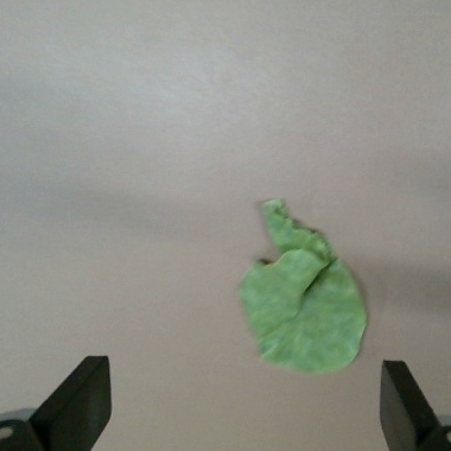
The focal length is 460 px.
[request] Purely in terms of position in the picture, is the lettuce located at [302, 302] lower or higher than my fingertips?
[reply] The lettuce located at [302, 302] is higher in the picture.
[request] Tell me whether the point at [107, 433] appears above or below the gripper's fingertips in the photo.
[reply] The point at [107, 433] appears below the gripper's fingertips in the photo.
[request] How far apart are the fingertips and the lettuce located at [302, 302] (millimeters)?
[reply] The gap from the gripper tips to the lettuce located at [302, 302] is around 226 millimeters.
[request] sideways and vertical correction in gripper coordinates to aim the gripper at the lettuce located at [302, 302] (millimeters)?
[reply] To line the gripper up with the lettuce located at [302, 302] in its own frame, it should move 32 millimeters right and 35 millimeters down.
